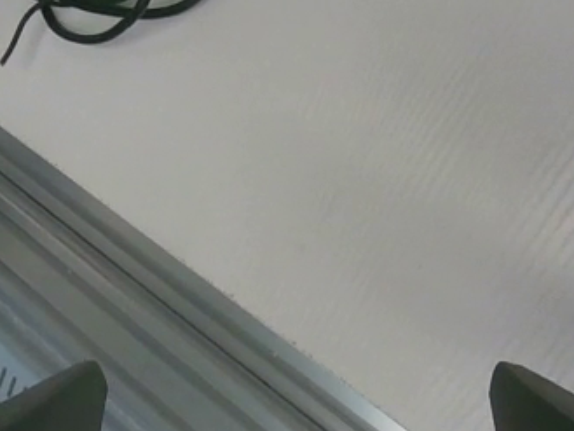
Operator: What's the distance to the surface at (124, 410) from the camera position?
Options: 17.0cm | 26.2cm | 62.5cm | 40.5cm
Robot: 40.5cm
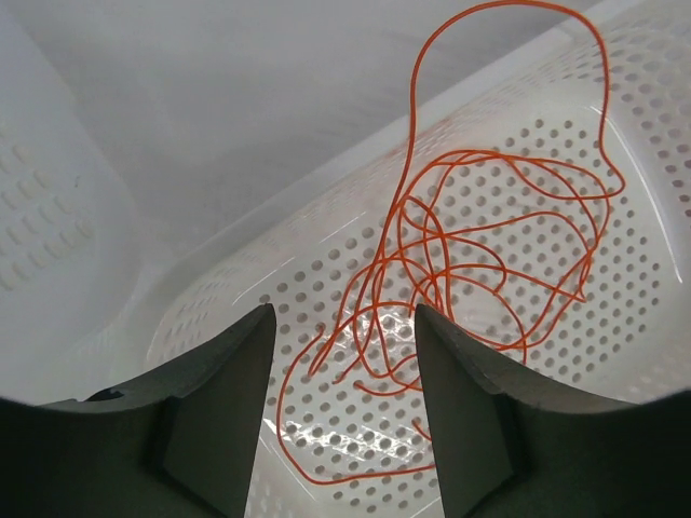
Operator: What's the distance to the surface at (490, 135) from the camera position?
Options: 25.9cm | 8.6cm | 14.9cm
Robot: 25.9cm
